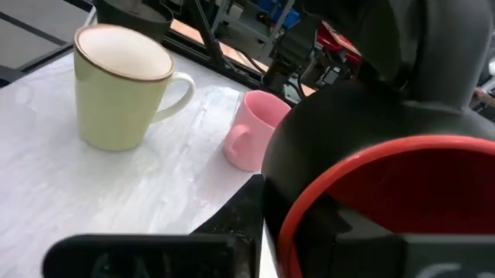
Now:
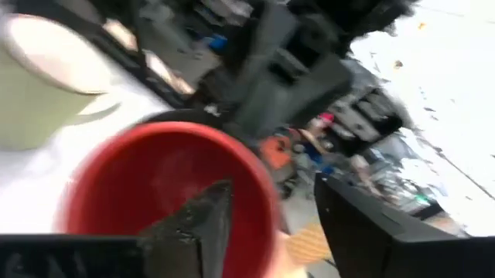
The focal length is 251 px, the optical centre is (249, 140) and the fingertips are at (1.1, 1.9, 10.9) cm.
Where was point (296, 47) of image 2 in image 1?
out of view
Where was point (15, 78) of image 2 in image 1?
[94, 82]
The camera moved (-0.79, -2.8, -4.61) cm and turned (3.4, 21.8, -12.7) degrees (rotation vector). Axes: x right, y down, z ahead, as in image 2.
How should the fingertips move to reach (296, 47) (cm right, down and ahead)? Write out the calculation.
Same point in image 1: out of view, so can't triangulate
Depth by eye ≈ 17.4 cm
Right of the camera = (x − centre x) × depth ÷ focal length = (296 − 249) × 17.4 ÷ 251 = 3.3 cm
Down from the camera = (y − centre y) × depth ÷ focal length = (47 − 140) × 17.4 ÷ 251 = -6.4 cm
From the fingertips = (right, down, depth) − fingertips = (3.3, -6.4, 17.4) − (1.1, 1.9, 10.9) = (2.2, -8.3, 6.5) cm
Between the fingers? no
